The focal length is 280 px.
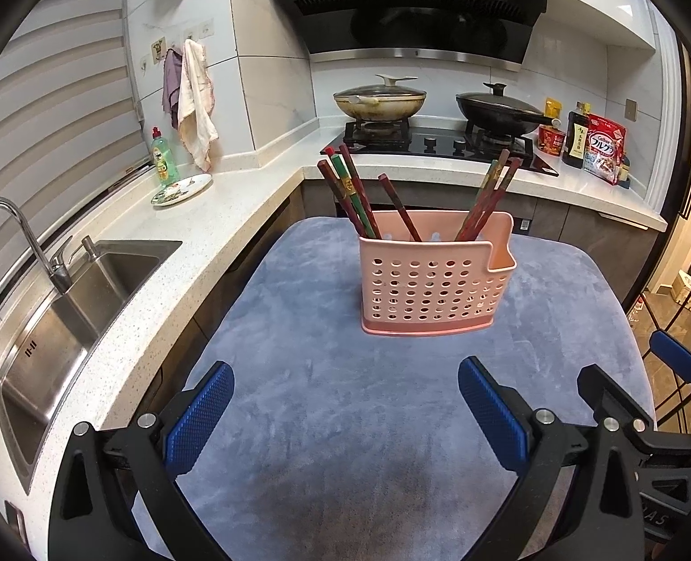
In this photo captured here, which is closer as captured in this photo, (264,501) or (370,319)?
(264,501)

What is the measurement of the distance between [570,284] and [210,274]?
62.6cm

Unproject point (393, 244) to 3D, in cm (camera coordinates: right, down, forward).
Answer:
(4.5, -3.3, 25.4)

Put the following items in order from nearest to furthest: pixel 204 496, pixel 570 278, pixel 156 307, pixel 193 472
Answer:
1. pixel 204 496
2. pixel 193 472
3. pixel 156 307
4. pixel 570 278

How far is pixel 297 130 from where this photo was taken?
3.020ft

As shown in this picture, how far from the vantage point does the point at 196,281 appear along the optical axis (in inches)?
14.78

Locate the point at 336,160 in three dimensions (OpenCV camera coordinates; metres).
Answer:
(-0.007, -0.100, 0.213)

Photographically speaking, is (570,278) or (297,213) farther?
(297,213)

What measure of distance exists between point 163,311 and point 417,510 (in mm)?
392

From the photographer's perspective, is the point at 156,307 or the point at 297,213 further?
the point at 297,213

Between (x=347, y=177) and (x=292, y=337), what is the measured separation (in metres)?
0.220

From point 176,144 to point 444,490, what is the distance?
3.525 ft

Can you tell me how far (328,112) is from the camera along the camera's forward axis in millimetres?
1099

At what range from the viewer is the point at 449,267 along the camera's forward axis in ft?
0.877

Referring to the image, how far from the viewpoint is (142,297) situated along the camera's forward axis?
0.351 metres

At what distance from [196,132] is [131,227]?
335mm

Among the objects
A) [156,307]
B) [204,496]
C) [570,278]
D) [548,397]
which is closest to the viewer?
[204,496]

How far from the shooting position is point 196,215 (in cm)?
54.5

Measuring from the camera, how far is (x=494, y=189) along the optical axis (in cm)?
25.9

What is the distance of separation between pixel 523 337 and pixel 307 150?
2.685ft

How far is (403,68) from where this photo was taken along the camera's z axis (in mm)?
886

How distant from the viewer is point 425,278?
0.915 feet

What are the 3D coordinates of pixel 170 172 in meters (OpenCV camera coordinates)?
(-0.595, -0.366, 0.745)
